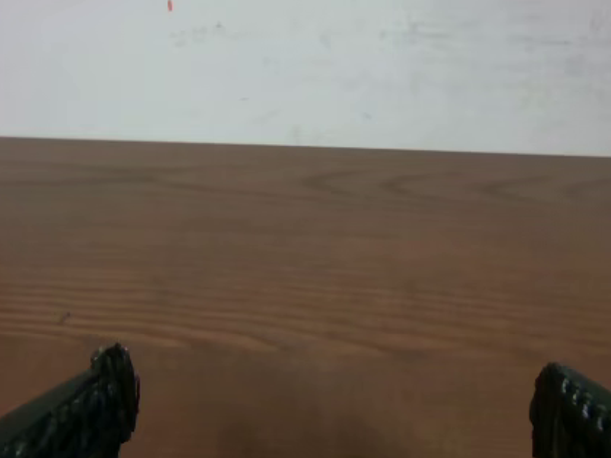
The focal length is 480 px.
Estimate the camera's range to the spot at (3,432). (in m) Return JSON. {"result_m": 0.067}
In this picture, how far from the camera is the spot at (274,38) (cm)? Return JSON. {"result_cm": 55.0}
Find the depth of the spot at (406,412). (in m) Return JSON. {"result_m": 0.279}
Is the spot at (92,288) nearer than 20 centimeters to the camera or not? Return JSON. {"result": false}
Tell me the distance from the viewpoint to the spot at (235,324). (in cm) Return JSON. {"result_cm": 34.4}
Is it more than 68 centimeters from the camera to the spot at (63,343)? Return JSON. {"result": false}
